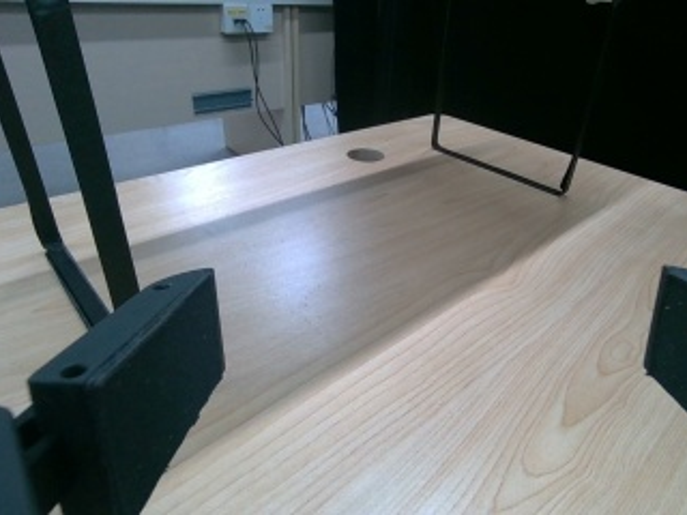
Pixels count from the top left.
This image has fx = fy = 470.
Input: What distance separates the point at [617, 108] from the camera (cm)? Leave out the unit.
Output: 103.5
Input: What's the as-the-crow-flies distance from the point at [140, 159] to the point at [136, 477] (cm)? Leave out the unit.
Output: 228.8
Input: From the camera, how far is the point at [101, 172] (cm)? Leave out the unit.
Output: 19.1
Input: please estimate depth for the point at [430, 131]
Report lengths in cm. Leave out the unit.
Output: 86.7
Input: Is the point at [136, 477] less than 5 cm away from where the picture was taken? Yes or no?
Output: No.
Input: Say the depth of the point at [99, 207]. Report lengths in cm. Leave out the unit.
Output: 19.7
